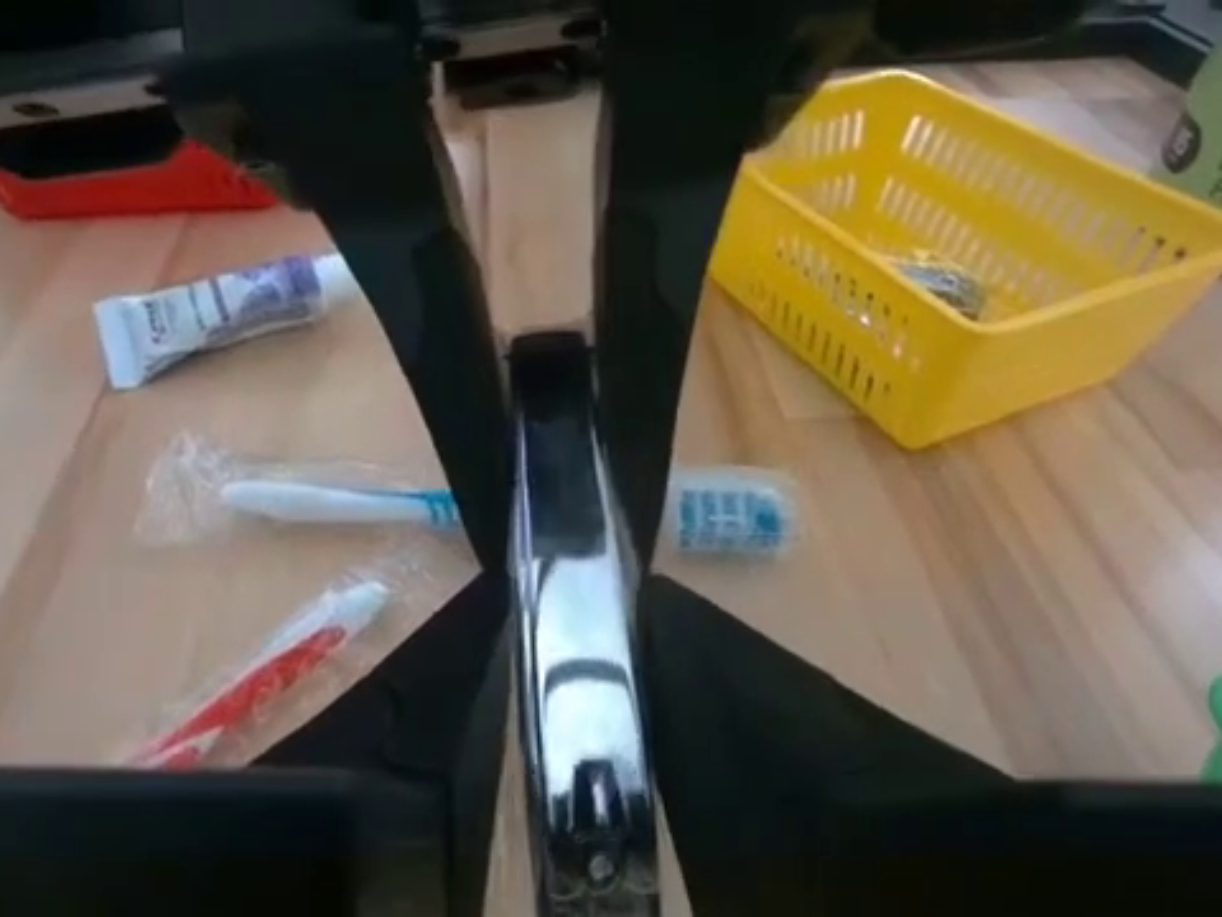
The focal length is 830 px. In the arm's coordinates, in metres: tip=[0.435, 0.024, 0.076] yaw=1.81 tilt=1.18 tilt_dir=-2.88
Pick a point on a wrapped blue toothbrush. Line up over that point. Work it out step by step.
Wrapped blue toothbrush: pixel (299, 497)
Going straight down, the gripper lands at: (587, 603)
Gap right in the image ≈ -0.073 m
Gap up in the image ≈ 0.097 m
Image right, in the arm's axes = (cos(yaw), sin(yaw)) = (cos(1.81), sin(1.81)) = (-0.237, 0.972)
Image up, in the arm's axes = (-sin(yaw), cos(yaw)) = (-0.972, -0.237)
Move = gap right × image right + gap up × image up = -0.073 × (-0.237, 0.972) + 0.097 × (-0.972, -0.237) = (-0.077, -0.094) m
New position = tip + move = (0.435, 0.024) + (-0.077, -0.094) = (0.358, -0.070) m
Length of the move = √((-0.077)² + (-0.094)²) = 0.122 m
Lined up before moving (within 0.02 m)? 0.122 ≥ 0.02, so no
